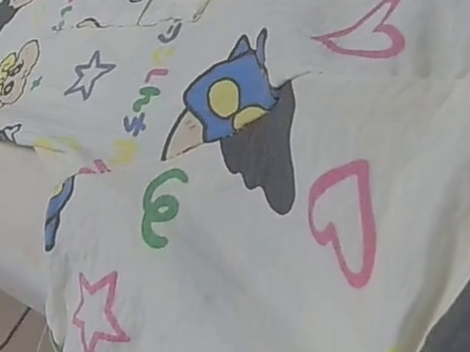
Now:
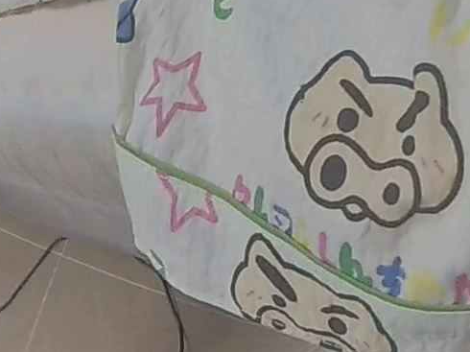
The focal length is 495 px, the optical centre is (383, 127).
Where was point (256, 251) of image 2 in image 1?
out of view
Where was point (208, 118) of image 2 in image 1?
out of view
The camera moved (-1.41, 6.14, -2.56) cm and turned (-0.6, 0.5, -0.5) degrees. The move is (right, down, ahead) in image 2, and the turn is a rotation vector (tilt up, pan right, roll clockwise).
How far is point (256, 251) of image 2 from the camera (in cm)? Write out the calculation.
Same point in image 1: out of view, so can't triangulate
Estimated depth: about 12.8 cm
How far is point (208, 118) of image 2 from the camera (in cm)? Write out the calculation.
Same point in image 1: out of view, so can't triangulate
Estimated depth: about 13.7 cm
